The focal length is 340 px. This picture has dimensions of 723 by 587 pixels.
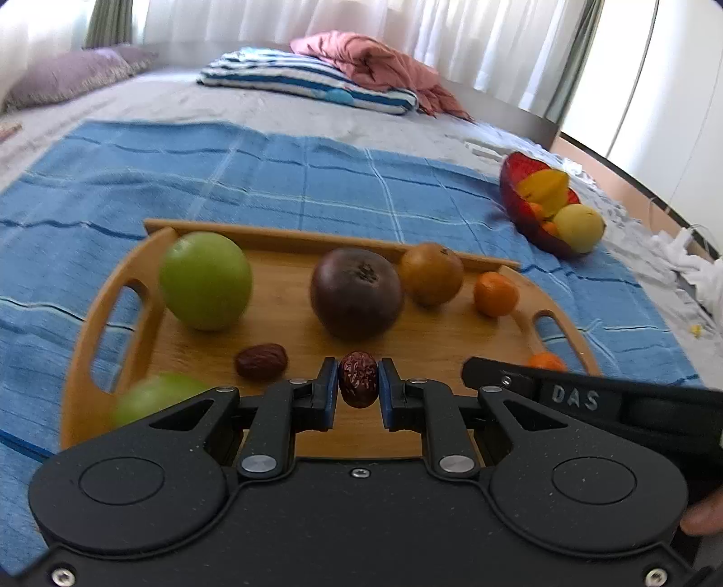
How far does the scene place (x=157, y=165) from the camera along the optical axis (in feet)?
1.14

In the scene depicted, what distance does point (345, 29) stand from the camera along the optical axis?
1188mm

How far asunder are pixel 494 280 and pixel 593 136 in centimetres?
147.3

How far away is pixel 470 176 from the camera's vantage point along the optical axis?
0.56 m

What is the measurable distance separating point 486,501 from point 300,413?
6.1 centimetres

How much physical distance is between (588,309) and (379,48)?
0.92 metres

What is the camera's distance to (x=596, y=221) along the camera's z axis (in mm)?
419

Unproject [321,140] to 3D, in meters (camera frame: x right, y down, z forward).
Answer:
(-0.061, -0.231, 0.507)

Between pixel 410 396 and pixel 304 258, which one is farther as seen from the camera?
pixel 304 258

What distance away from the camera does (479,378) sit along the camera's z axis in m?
0.17

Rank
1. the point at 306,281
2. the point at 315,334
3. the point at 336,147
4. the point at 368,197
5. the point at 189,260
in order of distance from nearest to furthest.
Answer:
1. the point at 189,260
2. the point at 315,334
3. the point at 306,281
4. the point at 368,197
5. the point at 336,147

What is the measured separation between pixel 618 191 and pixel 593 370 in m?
1.29

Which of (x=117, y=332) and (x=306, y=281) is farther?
(x=306, y=281)

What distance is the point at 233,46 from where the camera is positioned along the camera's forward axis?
3.765ft

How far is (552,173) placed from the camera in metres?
0.48

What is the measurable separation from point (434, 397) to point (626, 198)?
145.2cm

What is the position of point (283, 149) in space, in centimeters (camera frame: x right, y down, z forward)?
(-11.4, -20.1, 46.7)

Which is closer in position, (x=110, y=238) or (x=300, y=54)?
(x=110, y=238)

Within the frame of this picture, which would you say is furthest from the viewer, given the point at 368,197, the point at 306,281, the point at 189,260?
the point at 368,197

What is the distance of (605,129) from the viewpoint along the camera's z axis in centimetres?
108.4

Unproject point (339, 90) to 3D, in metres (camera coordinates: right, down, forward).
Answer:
(-0.062, -0.574, 0.884)

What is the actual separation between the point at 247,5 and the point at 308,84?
0.73m

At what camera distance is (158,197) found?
29.5 centimetres
